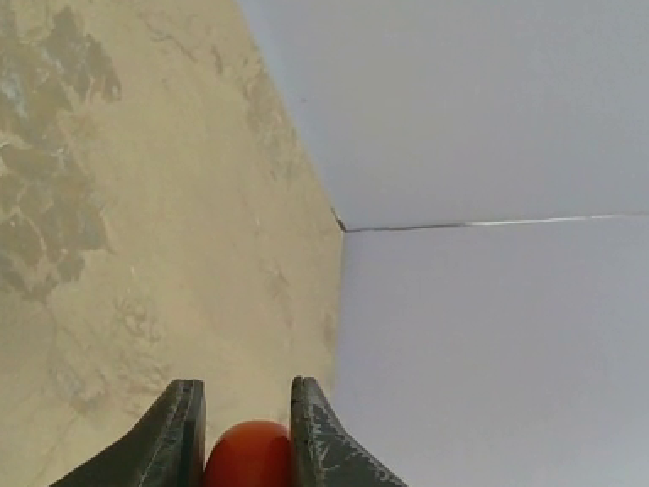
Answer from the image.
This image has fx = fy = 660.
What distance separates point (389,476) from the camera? The camera sees point (389,476) at a depth of 90 millimeters.
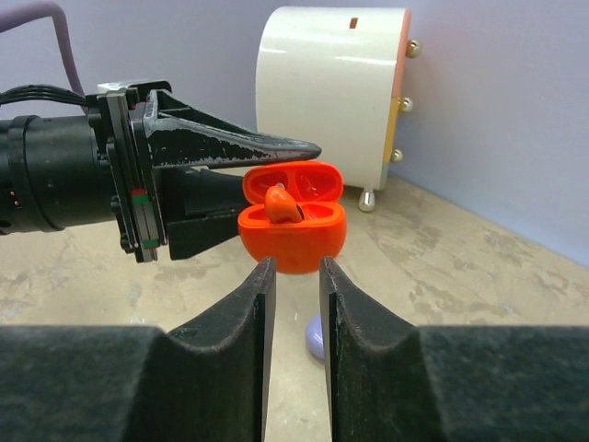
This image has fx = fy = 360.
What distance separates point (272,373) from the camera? The camera sees point (272,373) at a depth of 322 millimeters.
